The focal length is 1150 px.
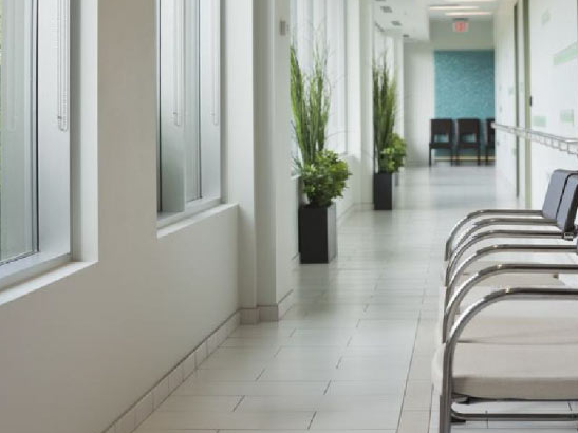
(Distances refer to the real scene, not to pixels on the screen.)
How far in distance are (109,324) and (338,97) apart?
10.3 meters

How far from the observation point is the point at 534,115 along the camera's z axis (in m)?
12.2

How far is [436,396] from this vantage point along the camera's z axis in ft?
15.0

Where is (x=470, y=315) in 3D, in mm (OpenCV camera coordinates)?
(482, 262, 3030)

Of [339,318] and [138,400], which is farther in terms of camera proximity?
[339,318]

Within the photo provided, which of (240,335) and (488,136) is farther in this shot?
(488,136)

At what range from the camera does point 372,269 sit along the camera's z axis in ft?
29.2

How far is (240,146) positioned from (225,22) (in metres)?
0.71

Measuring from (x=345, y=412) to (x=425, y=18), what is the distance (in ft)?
58.3

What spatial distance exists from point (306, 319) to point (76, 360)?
3.17m

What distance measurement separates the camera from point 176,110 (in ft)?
18.3

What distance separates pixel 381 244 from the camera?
10739mm

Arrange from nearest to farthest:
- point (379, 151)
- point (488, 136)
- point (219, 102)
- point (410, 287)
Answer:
point (219, 102), point (410, 287), point (379, 151), point (488, 136)

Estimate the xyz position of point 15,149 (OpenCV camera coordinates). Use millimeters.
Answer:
(-848, -208, 3565)

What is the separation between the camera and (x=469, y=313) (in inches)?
119

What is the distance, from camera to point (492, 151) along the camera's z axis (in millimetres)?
28282

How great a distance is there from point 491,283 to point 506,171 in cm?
1524

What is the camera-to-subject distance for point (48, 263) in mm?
3645

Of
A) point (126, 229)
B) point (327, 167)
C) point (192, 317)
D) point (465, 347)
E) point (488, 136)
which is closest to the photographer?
point (465, 347)

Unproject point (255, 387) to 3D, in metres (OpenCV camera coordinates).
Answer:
(-0.15, 0.73, 4.92)

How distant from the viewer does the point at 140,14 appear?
439 cm

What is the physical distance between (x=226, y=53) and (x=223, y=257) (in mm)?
1212

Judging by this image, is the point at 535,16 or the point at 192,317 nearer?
the point at 192,317
